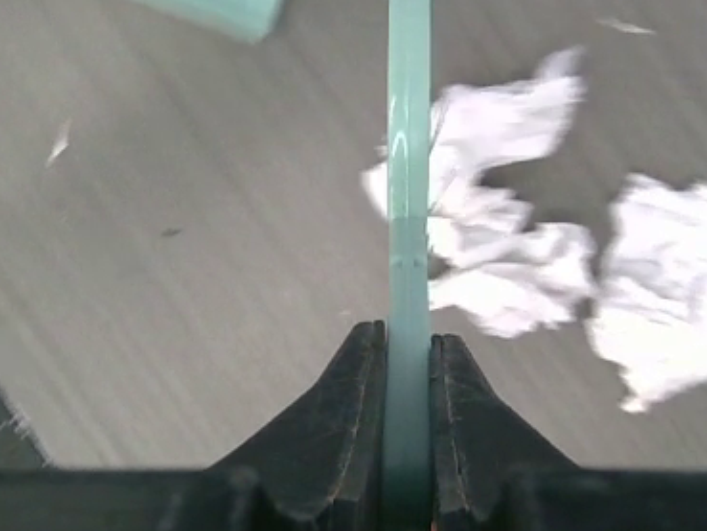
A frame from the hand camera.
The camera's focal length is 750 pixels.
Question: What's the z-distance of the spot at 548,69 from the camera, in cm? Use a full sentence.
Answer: In this image, the depth of the spot at 548,69 is roughly 36.6 cm.

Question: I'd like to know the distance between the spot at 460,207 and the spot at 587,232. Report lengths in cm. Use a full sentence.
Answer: A string stretched from the spot at 460,207 to the spot at 587,232 would measure 6.6 cm.

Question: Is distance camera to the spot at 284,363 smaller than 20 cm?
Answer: no

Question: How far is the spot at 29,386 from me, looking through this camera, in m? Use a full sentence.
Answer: The depth of the spot at 29,386 is 0.408 m.

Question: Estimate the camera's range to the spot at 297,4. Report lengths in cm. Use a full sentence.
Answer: The range from the camera to the spot at 297,4 is 37.5 cm.

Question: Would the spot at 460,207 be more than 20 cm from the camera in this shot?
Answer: yes

